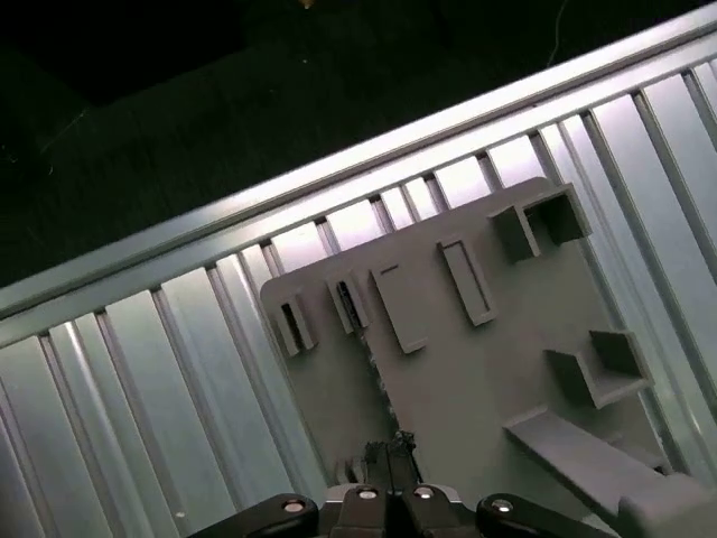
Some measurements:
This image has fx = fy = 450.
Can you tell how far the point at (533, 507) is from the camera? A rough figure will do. 4 in.
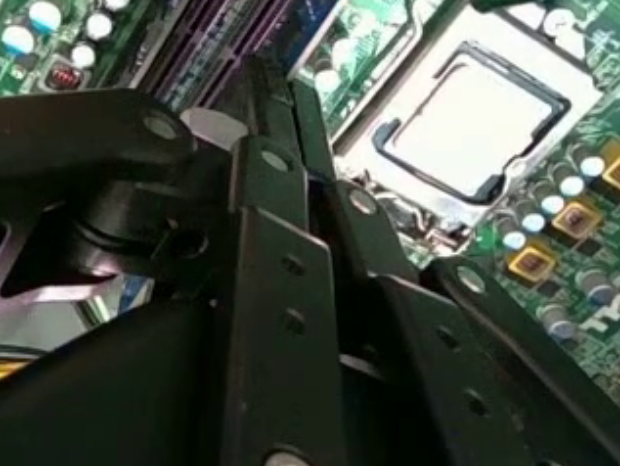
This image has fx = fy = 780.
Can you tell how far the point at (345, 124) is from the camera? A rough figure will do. 8 in.
